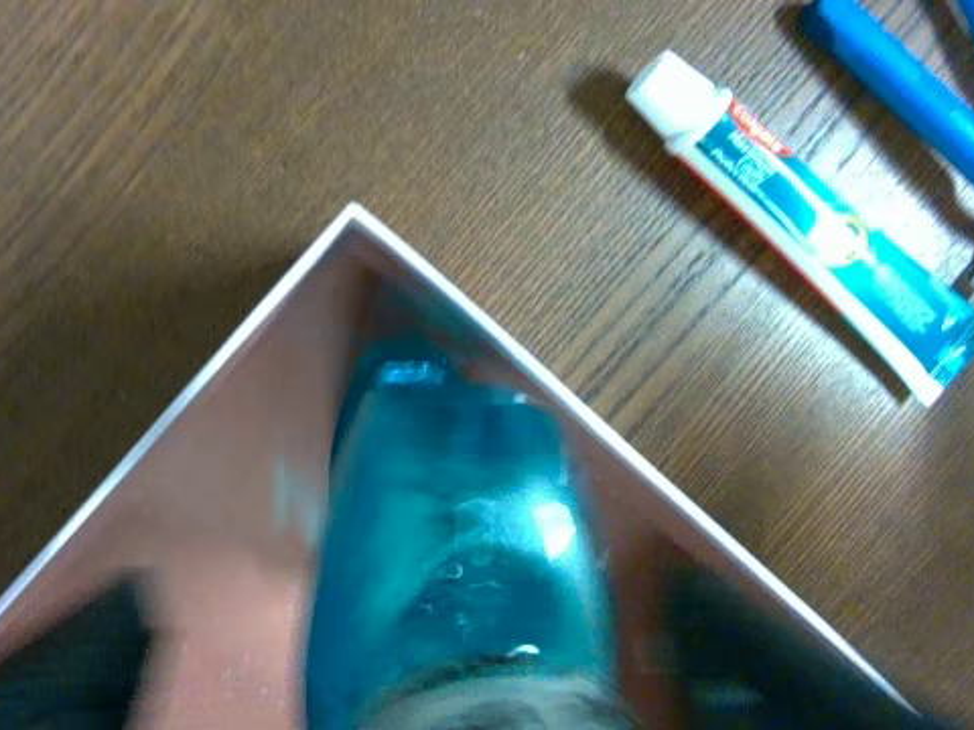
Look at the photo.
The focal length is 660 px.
the blue razor seen at (845,29) offset from the gripper tips along pointing direction = 0.153 metres
forward distance from the gripper tips along the approach axis to the teal toothpaste tube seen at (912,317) = 0.122 metres
up-down alignment to the blue razor seen at (845,29), tool frame = 0.077 metres up
the teal toothpaste tube offset left or right of the gripper = 0.157 metres to the right
the blue razor seen at (845,29) lateral side relative to the gripper = right
